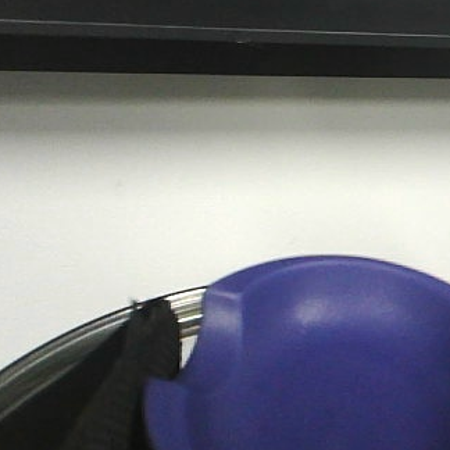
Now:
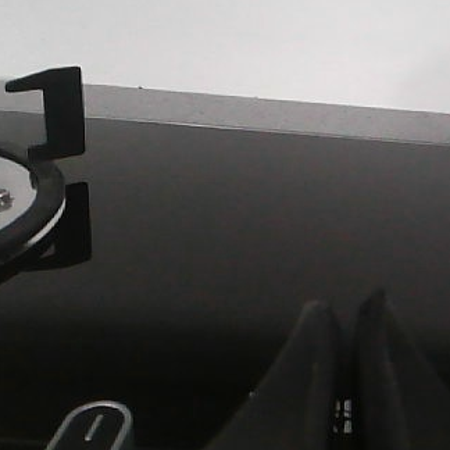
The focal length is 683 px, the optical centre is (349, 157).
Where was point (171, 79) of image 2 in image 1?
out of view
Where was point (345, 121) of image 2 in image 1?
out of view
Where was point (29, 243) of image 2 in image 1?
out of view
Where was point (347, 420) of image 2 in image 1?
on the gripper
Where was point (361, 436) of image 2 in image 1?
on the gripper
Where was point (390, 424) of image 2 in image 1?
on the gripper
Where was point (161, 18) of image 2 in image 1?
out of view
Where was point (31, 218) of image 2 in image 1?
out of view
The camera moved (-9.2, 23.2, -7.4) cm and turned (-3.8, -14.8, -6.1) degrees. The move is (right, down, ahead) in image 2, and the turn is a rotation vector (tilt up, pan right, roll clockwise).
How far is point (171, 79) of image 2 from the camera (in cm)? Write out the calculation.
In image 1: out of view, so can't triangulate
Estimated depth ≈ 54.8 cm
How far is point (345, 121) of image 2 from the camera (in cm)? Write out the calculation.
In image 1: out of view, so can't triangulate
Estimated depth ≈ 51.5 cm
